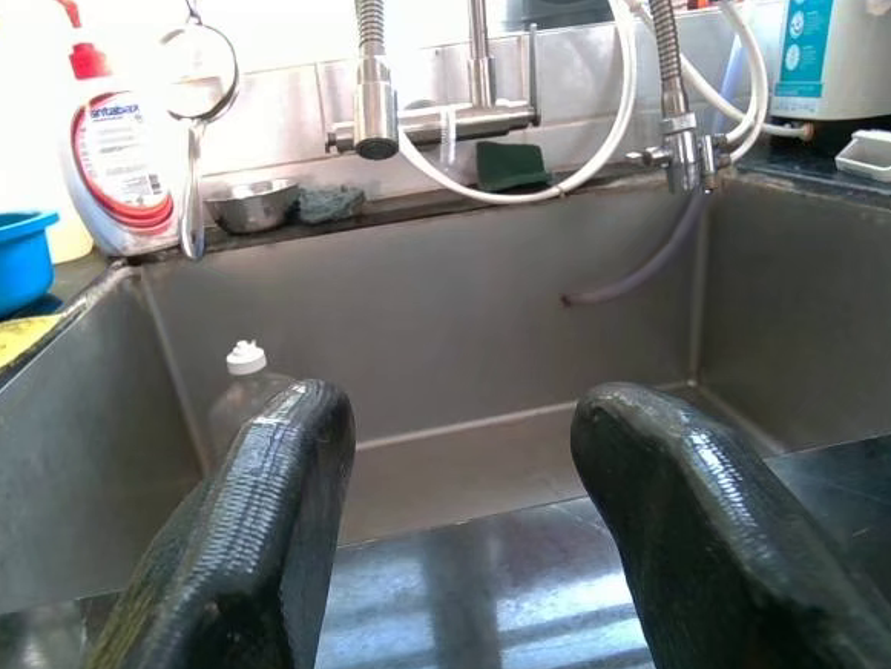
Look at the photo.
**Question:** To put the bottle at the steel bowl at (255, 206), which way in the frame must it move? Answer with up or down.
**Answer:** up

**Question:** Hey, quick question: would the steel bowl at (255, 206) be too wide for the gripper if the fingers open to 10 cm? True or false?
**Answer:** false

